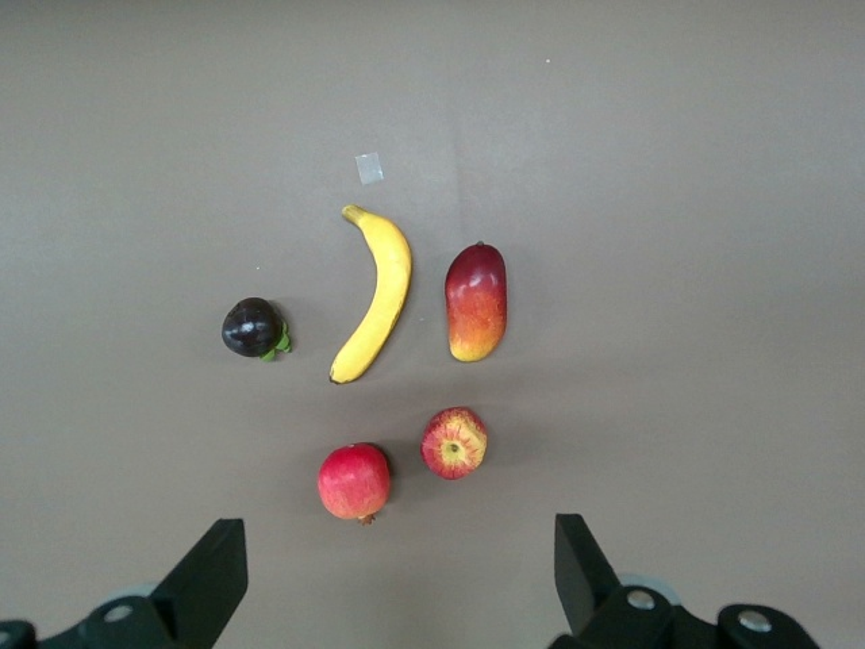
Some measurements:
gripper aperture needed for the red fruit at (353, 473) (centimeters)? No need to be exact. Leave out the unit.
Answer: 7
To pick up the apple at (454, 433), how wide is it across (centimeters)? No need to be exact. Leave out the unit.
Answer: 7
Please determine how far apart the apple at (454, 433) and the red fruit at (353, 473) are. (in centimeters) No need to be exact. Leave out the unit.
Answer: 11
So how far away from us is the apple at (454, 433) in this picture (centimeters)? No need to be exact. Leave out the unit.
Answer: 54
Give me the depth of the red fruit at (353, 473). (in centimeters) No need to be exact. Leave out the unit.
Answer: 54
